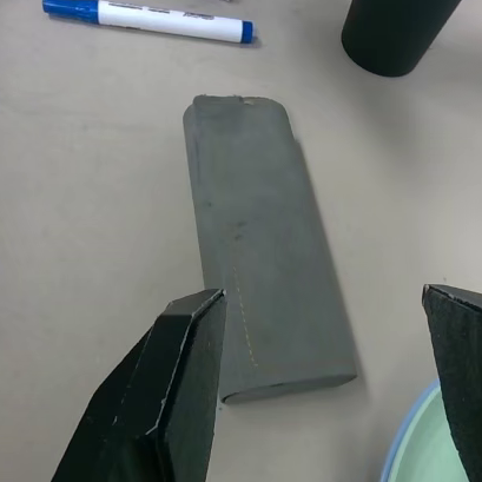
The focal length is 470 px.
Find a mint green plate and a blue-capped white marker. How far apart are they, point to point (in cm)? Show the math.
Mint green plate: at (424, 473), depth ≈ 19.8 cm
Blue-capped white marker: at (92, 11), depth ≈ 26.9 cm
Gap in the image plane ≈ 29.3 cm
Depth gap = 26.9 − 19.8 = 7.1 cm
Straight-line distance = √(gap in the image plane² + depth gap²) = √(29.3² + 7.1²) = 30.1 cm
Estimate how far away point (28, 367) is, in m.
0.191
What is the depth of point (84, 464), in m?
0.058
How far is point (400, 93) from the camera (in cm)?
30.8
